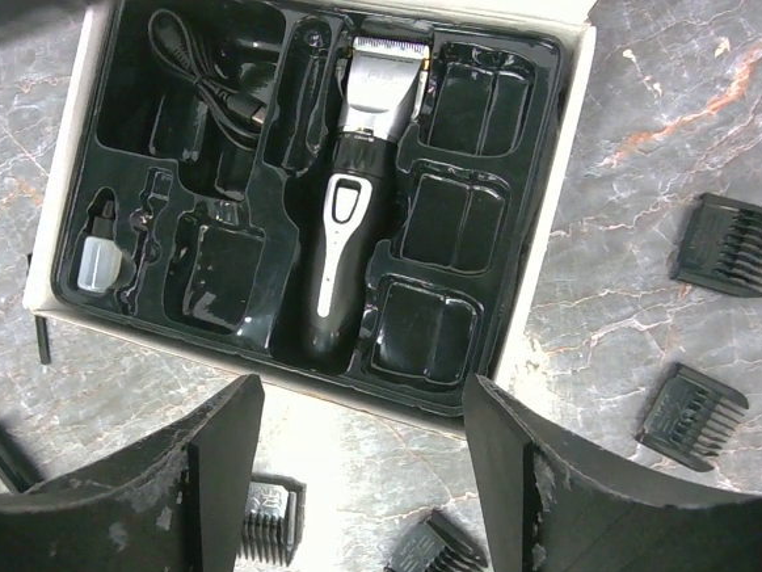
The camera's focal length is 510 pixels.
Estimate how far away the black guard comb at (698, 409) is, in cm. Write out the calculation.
True size ≈ 4.8 cm
Edges: (672, 458), (714, 380)
Size in the image = sqrt((714 - 672)^2 + (458 - 380)^2) = 89 px
Depth = focal length * true size / size in the image = 510 * 4.8 / 89 = 27.5 cm
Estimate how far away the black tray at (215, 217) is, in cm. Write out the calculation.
True size ≈ 25.5 cm
Edges: (87, 126), (531, 237)
Size in the image = sqrt((531 - 87)^2 + (237 - 126)^2) = 458 px
Depth = focal length * true size / size in the image = 510 * 25.5 / 458 = 28.4 cm
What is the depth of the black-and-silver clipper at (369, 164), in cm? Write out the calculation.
True size ≈ 17.5 cm
Edges: (333, 356), (393, 41)
Size in the image = sqrt((393 - 333)^2 + (356 - 41)^2) = 321 px
Depth = focal length * true size / size in the image = 510 * 17.5 / 321 = 27.8 cm
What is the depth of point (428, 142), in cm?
26.7
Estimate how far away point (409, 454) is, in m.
0.314
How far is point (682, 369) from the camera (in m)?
0.279
